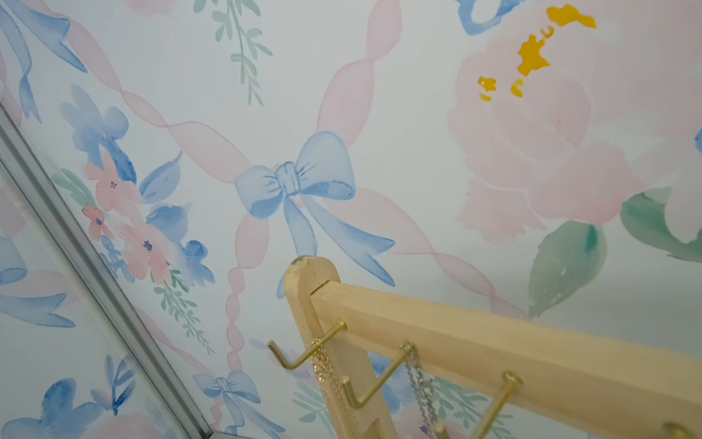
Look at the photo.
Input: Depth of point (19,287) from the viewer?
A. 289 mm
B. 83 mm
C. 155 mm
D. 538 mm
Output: D. 538 mm
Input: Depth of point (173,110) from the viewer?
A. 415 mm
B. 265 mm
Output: A. 415 mm
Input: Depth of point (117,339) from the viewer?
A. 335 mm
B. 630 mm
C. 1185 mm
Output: B. 630 mm
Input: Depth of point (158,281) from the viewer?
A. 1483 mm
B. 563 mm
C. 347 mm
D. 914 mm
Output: B. 563 mm
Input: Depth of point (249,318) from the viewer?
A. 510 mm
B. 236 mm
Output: A. 510 mm
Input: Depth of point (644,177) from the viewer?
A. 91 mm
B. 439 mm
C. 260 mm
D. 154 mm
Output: C. 260 mm
